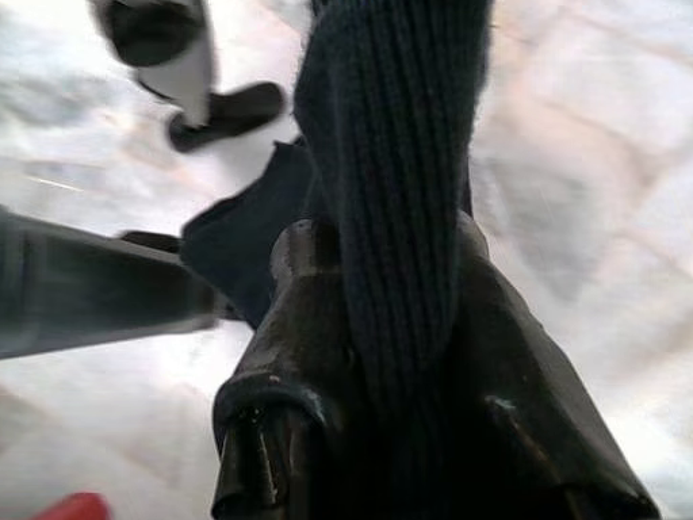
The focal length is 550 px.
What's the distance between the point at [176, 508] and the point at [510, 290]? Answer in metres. The distance is about 0.84 metres.
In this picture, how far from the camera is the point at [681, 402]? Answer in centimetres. Its depth is about 76 centimetres.
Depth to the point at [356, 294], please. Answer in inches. I'd say 2 inches.
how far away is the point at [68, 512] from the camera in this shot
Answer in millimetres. About 757 millimetres.
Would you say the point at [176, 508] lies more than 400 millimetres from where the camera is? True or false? True
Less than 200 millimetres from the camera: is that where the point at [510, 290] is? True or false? True
